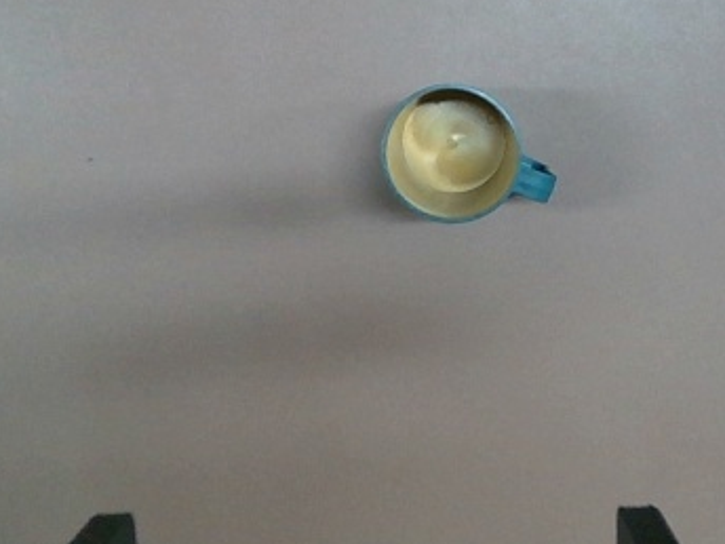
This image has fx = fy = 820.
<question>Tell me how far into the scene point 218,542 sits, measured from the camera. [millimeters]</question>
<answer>Approximately 675mm.</answer>
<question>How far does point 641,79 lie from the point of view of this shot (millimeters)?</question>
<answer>Point 641,79 sits about 545mm away.</answer>
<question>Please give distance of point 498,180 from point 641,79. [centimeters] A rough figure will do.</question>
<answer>Just about 12cm.</answer>
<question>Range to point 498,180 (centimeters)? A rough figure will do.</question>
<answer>It's 55cm away.</answer>
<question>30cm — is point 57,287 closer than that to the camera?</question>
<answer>no</answer>
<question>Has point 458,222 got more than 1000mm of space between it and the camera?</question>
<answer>no</answer>
